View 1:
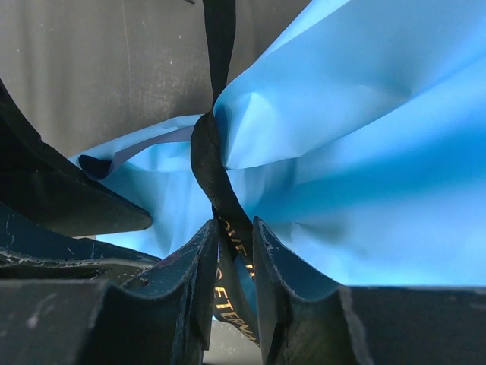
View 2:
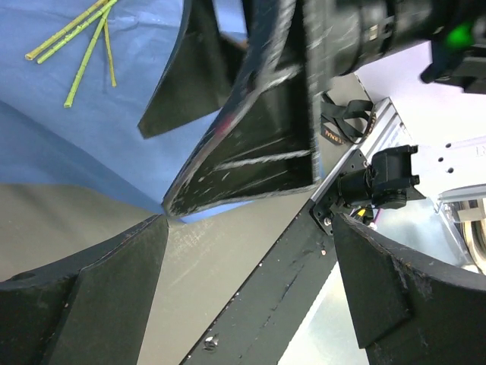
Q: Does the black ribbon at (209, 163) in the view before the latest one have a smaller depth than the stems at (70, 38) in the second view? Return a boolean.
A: true
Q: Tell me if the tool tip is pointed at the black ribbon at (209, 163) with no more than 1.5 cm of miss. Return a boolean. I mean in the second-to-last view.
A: false
